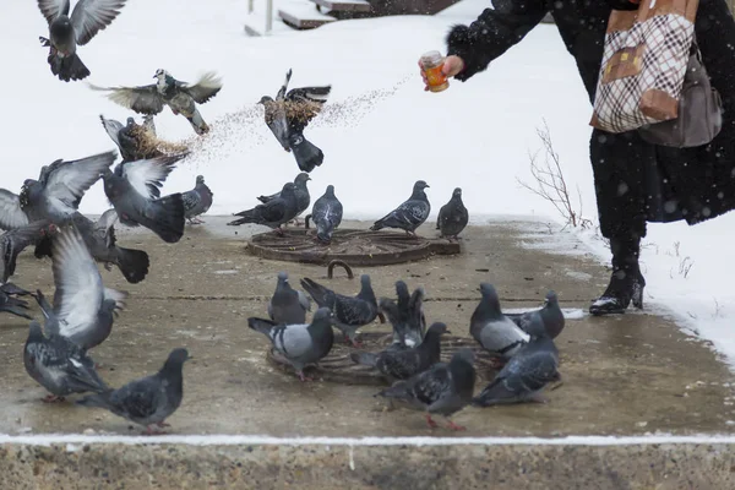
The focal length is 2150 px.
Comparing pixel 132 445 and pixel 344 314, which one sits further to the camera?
pixel 344 314

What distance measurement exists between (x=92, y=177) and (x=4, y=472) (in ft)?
14.4

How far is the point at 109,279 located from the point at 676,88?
394cm

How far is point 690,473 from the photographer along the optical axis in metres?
6.77

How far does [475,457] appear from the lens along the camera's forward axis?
6683mm

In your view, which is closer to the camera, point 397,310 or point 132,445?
point 132,445

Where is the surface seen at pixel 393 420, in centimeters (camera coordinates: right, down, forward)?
(9, 58, 715)

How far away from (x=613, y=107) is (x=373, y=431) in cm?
252

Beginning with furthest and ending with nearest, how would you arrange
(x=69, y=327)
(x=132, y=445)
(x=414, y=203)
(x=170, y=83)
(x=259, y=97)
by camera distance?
(x=259, y=97), (x=170, y=83), (x=414, y=203), (x=69, y=327), (x=132, y=445)

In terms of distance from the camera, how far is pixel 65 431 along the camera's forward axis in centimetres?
690

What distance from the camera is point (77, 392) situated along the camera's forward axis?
726 centimetres

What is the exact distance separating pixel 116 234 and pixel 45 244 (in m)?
1.85

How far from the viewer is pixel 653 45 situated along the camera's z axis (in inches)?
342

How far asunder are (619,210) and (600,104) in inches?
37.6

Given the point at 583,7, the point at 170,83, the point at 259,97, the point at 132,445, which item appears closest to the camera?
the point at 132,445

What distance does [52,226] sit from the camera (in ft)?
36.4

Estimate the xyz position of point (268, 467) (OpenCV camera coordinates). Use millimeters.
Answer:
(-306, 690, 6669)

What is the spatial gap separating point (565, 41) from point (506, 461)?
12.0 feet

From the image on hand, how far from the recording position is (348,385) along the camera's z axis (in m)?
7.93

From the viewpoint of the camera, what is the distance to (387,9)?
38.5 metres

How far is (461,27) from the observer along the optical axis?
10318 millimetres

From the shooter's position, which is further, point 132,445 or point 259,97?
point 259,97

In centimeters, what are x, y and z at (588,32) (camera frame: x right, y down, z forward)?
(100, -96, 972)
